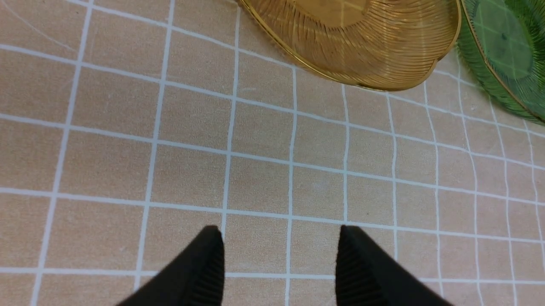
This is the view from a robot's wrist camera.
depth from camera for the point at (46, 277)
Measure in cm.
Answer:
About 19.3 cm.
What distance separates the point at (424, 241) from the camera, in cm?
Answer:
Depth: 31.8 cm.
At what distance from the camera does the point at (503, 18) appear, in cm?
Answer:
I'd say 45.2 cm.
How much distance separates the camera from the point at (432, 167), in cm?
Answer:
The depth is 34.4 cm.
If I'm looking through this camera, how far away is the point at (498, 138), in cm?
Answer:
That's 40.6 cm.
How far into the scene is the point at (49, 229), counting from the camera, in cm?
Answer:
About 19.8 cm from the camera.
